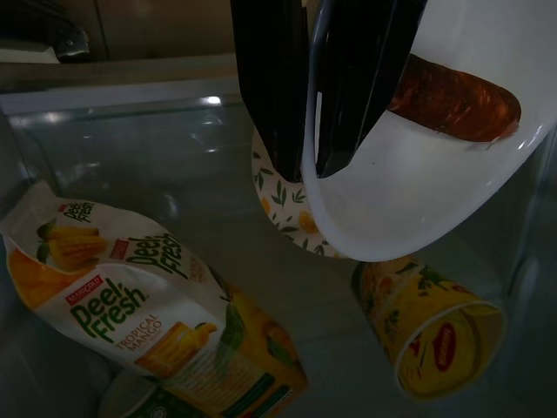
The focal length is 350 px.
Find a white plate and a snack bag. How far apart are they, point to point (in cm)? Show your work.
White plate: at (412, 182), depth ≈ 14.9 cm
Snack bag: at (97, 269), depth ≈ 13.8 cm
Gap across the image ≈ 13.6 cm
Depth gap = 14.9 - 13.8 = 1.1 cm
Straight-line distance = √(gap across the image² + depth gap²) = √(13.6² + 1.1²) = 13.6 cm
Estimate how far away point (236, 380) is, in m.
0.17
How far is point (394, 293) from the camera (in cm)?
18.7
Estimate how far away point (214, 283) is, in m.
0.17
